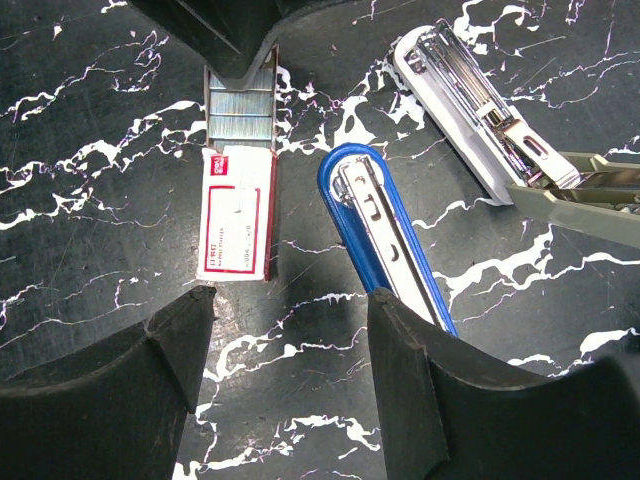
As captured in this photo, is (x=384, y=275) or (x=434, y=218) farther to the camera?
(x=434, y=218)

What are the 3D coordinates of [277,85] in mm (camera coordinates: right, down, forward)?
(-23, -84, 236)

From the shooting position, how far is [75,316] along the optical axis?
23.4 cm

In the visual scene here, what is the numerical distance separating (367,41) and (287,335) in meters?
0.166

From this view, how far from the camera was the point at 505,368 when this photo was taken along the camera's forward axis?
77 millimetres

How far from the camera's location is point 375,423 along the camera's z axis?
23.3cm

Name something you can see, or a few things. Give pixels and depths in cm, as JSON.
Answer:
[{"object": "blue stapler", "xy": [385, 229], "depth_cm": 20.7}, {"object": "white stapler", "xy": [485, 110], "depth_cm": 21.2}, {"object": "box", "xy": [236, 225], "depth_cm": 21.3}]

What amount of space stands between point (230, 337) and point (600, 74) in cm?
24.6

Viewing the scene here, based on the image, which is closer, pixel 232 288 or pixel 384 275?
pixel 384 275

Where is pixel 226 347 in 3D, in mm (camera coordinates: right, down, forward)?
(-51, 58, 234)

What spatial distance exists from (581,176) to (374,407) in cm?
15.1

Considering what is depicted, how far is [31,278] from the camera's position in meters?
0.235

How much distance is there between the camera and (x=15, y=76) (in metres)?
0.237

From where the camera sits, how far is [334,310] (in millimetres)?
234

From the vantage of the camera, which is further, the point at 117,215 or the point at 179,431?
the point at 117,215

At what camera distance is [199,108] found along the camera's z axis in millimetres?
237

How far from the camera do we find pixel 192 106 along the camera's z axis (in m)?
0.237

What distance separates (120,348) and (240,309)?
0.482 ft
